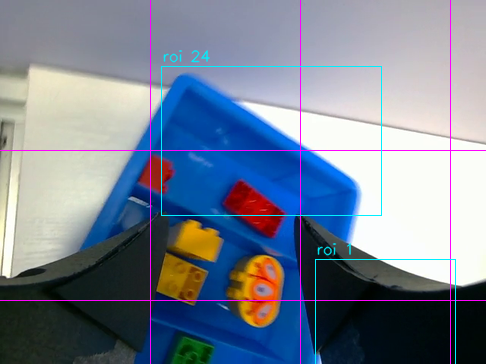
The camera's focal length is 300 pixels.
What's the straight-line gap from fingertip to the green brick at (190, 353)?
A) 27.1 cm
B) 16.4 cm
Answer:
B
